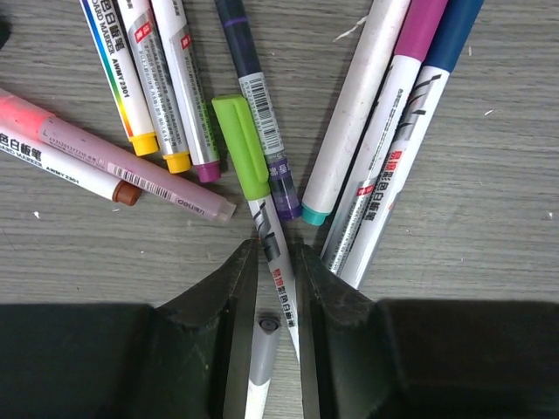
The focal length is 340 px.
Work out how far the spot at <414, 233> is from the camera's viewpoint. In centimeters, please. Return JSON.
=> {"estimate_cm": 14.9}
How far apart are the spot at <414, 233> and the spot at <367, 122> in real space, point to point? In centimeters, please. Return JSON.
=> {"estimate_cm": 5.4}
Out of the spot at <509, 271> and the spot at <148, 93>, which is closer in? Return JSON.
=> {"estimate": "spot at <148, 93>"}
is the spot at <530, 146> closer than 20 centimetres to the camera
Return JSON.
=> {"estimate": true}
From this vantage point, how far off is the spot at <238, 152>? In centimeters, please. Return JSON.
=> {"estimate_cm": 13.0}
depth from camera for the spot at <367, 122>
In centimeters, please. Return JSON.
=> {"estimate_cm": 13.1}
